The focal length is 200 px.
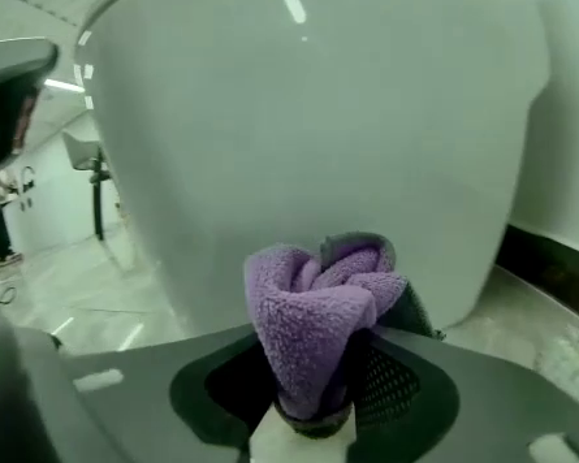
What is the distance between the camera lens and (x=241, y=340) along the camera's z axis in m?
0.07

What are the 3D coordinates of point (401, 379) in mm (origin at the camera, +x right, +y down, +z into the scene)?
(37, 53, 53)

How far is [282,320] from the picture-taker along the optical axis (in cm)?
6.8

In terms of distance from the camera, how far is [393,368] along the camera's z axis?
2.23 inches

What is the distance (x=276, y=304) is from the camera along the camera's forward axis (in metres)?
0.07

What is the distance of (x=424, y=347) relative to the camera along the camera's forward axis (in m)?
0.06

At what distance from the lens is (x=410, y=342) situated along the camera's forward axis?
0.06 m

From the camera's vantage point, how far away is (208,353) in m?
0.06

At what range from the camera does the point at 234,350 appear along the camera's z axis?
66mm

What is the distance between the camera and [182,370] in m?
0.05
